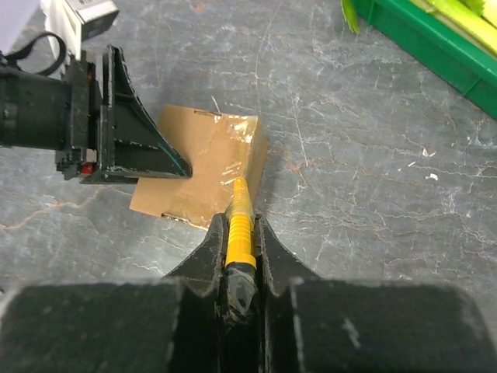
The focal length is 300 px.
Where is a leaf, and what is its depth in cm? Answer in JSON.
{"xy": [351, 22], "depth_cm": 32.2}
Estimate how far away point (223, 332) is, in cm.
7.9
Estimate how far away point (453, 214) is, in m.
0.284
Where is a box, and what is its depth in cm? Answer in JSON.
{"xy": [223, 145], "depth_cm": 28.2}
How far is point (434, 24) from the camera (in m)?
0.261
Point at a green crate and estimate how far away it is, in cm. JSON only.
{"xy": [453, 57], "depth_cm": 27.2}
